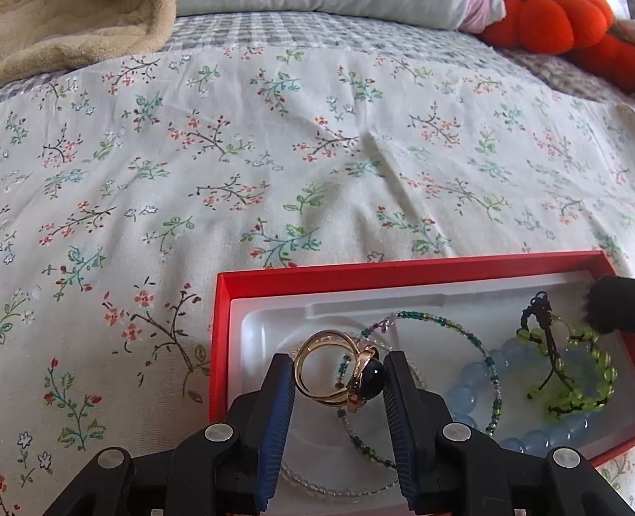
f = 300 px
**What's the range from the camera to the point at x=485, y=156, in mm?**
318 millimeters

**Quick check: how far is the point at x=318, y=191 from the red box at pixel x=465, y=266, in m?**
0.139 meters

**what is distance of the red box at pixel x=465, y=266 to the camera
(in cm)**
13.6 centimeters

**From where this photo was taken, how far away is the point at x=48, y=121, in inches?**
11.7 inches

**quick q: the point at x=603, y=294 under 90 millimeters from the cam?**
No

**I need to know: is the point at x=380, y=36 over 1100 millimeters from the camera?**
No

